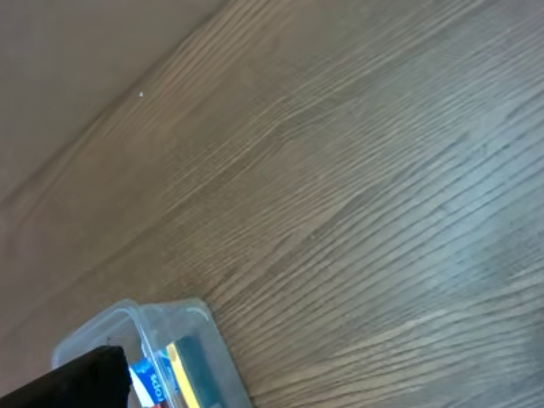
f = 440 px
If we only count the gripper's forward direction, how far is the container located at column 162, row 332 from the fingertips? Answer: Approx. 0.251 meters.
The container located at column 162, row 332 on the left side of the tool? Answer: yes
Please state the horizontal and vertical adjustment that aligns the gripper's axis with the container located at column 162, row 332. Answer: Left by 0.159 meters, then down by 0.202 meters.
